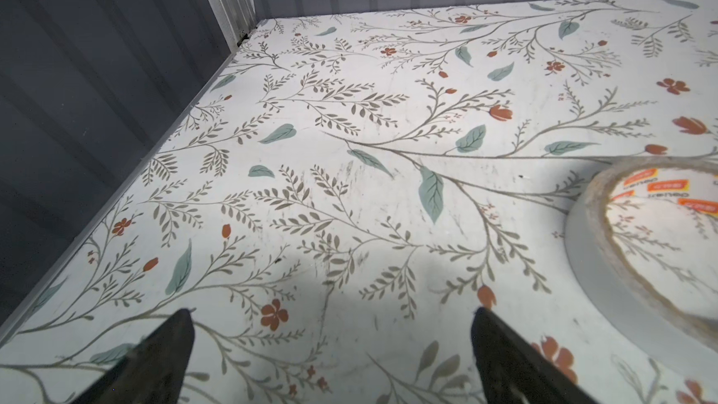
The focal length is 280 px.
Fingertips to the tape roll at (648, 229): how far? Report lengths in millimetres. Number only.
=> 171
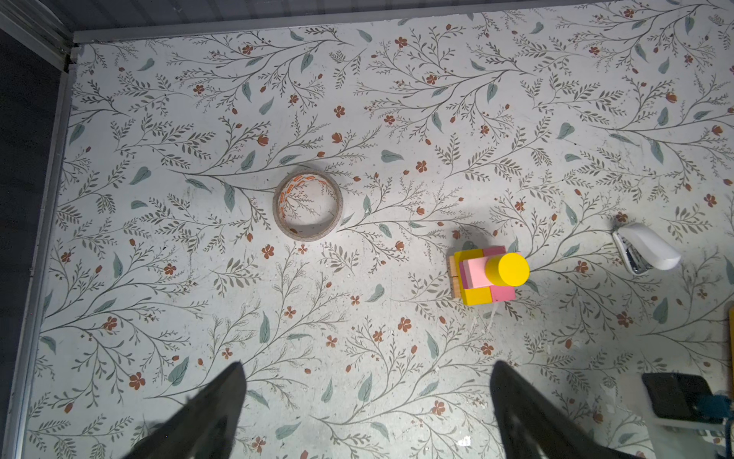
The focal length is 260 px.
Fingertips to the yellow cylinder: how far? Report lengths in millimetres. Number only.
=> 207
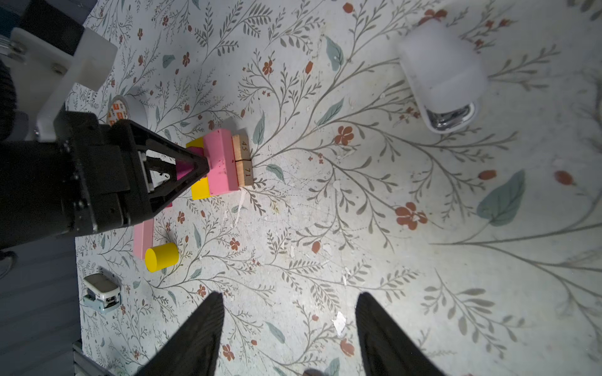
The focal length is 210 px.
Fingertips to the pink bar at (222, 178): how far? Report lengths in millimetres. Number only.
=> 143
